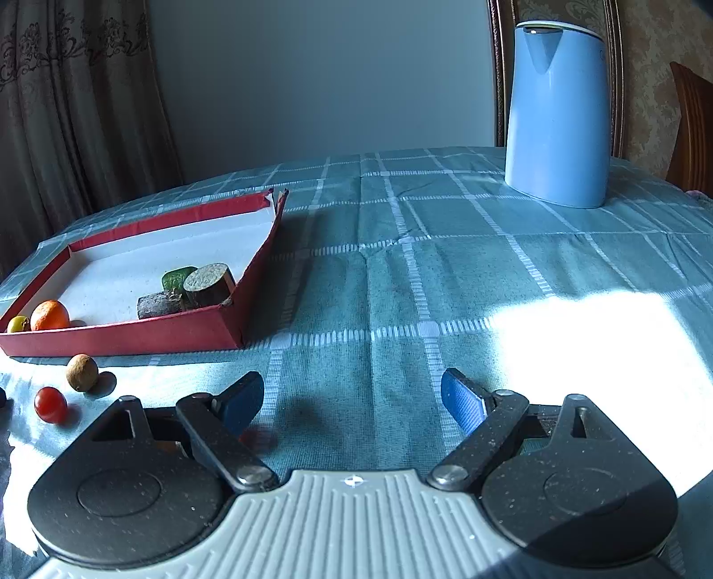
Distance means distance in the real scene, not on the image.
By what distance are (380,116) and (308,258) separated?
870mm

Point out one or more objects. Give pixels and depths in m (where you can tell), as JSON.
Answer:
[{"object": "wooden chair", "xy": [693, 129]}, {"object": "blue kettle", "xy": [557, 116], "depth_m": 0.278}, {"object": "tray", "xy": [134, 332], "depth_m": 0.178}]

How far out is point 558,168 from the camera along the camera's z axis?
0.309 m

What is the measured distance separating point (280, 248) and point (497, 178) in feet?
1.030

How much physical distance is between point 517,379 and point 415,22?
103.1 centimetres

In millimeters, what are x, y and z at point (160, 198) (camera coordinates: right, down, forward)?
(-371, -190, 542)

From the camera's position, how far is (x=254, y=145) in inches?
42.76

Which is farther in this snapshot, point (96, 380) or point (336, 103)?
point (336, 103)

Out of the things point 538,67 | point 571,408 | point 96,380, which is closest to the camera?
point 571,408

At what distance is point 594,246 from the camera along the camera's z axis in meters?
0.242

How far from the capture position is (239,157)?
1125mm

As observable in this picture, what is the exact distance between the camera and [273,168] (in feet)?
1.811

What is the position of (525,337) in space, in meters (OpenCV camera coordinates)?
(0.098, 0.023, 0.172)

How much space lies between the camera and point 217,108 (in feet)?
3.323

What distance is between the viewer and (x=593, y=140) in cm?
27.4

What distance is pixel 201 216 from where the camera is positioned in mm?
328

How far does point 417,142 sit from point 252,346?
967mm

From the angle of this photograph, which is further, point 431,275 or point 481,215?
point 481,215
